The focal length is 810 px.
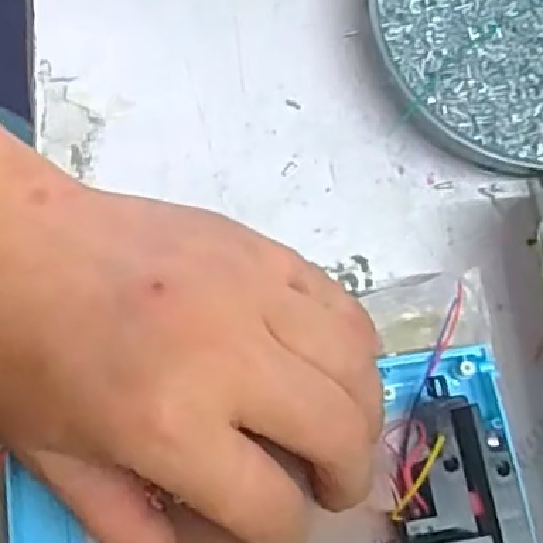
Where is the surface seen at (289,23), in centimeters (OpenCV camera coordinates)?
(0.8, -10.6, 33.9)

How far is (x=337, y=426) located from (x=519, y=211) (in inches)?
6.03

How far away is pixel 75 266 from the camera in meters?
0.216

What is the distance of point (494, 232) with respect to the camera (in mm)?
329

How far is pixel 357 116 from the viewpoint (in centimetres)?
33.4

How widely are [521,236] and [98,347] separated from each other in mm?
192

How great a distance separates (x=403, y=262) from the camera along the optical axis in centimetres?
32.5

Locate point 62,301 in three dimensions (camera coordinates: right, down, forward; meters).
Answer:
(-0.054, 0.008, 0.211)

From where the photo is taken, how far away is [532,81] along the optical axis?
0.331m

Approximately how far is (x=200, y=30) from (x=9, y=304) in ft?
0.560

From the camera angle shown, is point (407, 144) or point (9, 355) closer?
point (9, 355)

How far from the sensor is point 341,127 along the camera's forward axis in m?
0.333

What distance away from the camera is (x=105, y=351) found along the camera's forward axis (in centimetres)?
20.5

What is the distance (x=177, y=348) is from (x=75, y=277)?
0.034 metres

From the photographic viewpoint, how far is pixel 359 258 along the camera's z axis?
12.77 inches

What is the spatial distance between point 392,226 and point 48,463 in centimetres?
16.5

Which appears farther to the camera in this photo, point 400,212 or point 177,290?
point 400,212

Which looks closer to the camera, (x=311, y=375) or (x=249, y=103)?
(x=311, y=375)

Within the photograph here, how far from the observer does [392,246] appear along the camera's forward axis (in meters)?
0.326

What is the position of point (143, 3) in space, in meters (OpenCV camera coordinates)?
(-0.055, -0.114, 0.338)

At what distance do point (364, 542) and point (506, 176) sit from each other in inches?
6.17
